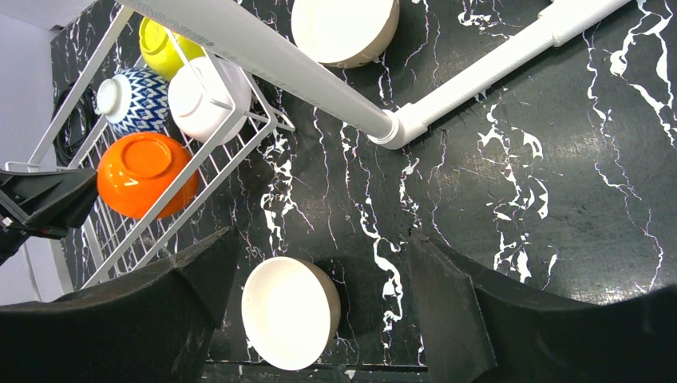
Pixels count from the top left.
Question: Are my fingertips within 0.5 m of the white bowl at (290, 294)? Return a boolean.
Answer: True

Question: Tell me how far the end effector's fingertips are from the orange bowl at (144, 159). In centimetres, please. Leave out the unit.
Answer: 34

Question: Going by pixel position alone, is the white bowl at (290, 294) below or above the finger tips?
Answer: Below

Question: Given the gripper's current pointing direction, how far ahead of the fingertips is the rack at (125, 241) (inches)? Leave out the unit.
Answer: 6

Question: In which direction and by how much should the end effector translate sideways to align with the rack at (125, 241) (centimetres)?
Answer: left by 25

